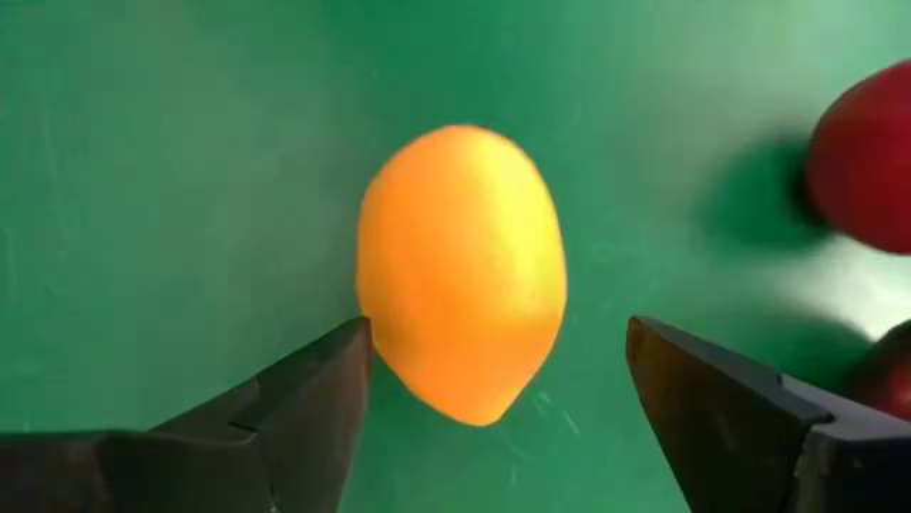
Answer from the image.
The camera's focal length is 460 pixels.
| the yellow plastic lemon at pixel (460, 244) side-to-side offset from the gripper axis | 1.2 centimetres left |
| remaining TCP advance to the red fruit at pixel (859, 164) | 6.0 centimetres |
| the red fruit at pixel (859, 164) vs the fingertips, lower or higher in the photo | higher |
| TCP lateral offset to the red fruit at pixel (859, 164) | 12.3 centimetres right |
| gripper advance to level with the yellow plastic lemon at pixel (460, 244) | 1.0 centimetres |
